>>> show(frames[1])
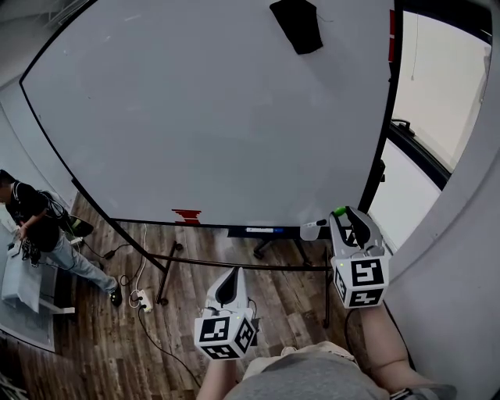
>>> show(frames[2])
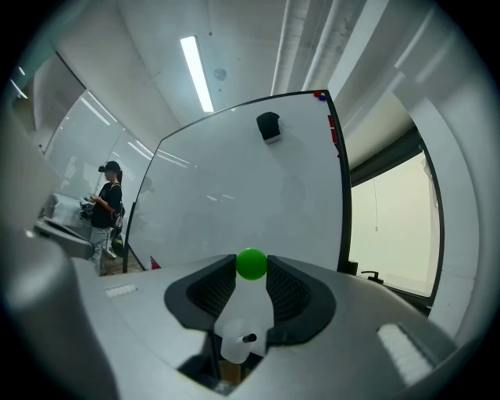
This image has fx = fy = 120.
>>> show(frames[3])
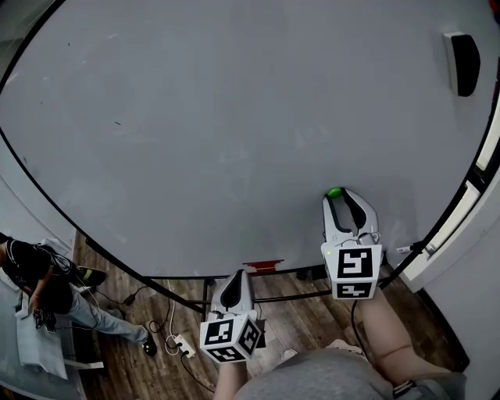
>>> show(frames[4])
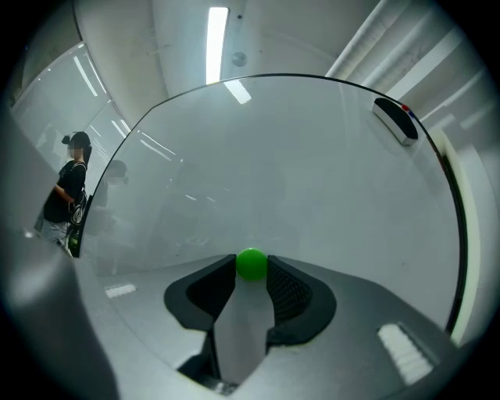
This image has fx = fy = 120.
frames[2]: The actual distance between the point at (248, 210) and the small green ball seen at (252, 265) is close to 7.7 inches.
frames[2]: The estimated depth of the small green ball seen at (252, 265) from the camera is 4.2 inches.
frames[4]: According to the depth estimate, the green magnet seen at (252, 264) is 4.1 inches from the camera.
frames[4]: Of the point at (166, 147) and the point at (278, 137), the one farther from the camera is the point at (166, 147).
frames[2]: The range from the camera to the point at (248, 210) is 11.8 inches.
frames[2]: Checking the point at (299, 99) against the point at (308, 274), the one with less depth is the point at (308, 274).
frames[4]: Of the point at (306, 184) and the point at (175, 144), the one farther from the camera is the point at (175, 144).
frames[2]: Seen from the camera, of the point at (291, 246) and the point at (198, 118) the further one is the point at (198, 118).
